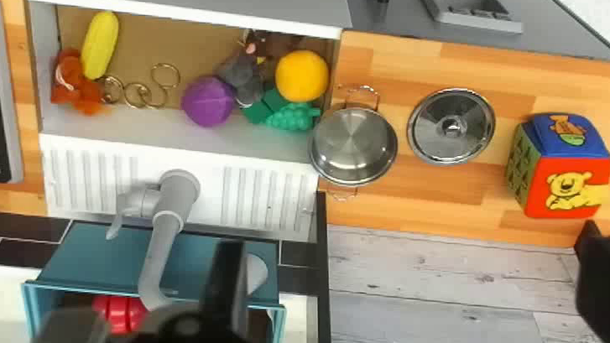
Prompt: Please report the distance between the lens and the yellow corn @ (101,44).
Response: 0.733 m.

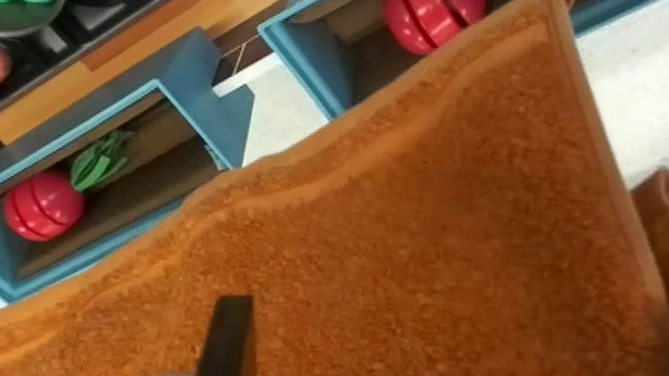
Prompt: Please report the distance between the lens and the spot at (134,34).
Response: 0.645 m.

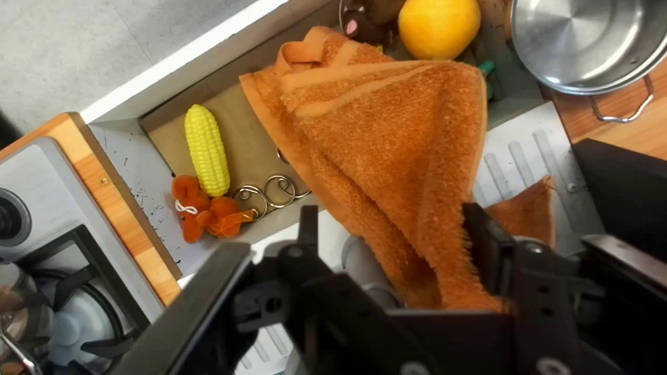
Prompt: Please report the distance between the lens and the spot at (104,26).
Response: 0.874 m.

